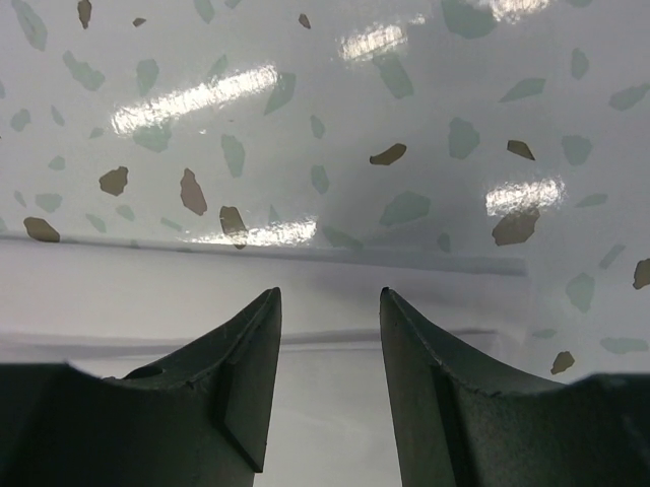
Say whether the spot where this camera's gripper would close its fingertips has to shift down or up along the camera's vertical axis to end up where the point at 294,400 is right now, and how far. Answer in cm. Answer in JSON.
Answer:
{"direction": "down", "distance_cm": 6.4}

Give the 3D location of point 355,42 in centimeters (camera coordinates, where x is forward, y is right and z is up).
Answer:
(13.4, 0.8, 7.0)

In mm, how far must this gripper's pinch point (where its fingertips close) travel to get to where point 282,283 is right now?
41

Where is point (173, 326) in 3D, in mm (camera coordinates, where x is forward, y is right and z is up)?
(214, -86, -41)

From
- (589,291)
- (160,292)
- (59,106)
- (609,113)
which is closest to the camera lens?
(609,113)

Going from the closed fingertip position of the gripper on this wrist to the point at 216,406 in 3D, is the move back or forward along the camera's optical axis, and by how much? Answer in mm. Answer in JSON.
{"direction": "back", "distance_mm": 82}

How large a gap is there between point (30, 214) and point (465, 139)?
21.4 centimetres

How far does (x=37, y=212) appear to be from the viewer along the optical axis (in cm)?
20.2

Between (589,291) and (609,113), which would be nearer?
(609,113)

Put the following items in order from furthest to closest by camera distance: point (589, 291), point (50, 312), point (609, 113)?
point (50, 312) → point (589, 291) → point (609, 113)

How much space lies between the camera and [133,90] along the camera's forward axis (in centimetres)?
16.1

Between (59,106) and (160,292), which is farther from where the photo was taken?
(160,292)

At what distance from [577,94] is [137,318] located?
224mm

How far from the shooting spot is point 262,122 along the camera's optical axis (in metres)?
0.15

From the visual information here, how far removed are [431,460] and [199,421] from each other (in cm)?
4.2

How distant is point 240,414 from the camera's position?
0.276 feet

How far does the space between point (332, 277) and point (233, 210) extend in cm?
5.2

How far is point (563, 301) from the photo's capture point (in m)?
0.16

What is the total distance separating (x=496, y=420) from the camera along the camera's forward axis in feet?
0.16

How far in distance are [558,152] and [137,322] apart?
0.707 ft

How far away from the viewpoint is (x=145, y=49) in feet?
0.50

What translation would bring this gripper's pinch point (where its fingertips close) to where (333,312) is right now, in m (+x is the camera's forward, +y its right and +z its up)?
(0.035, 0.002, -0.011)

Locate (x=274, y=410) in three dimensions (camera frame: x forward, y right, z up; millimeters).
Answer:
(223, -33, -90)

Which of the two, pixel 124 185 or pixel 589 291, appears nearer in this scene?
pixel 589 291

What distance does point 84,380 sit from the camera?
38 millimetres

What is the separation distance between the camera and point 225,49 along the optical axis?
14.5 centimetres

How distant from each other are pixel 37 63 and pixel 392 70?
0.15m
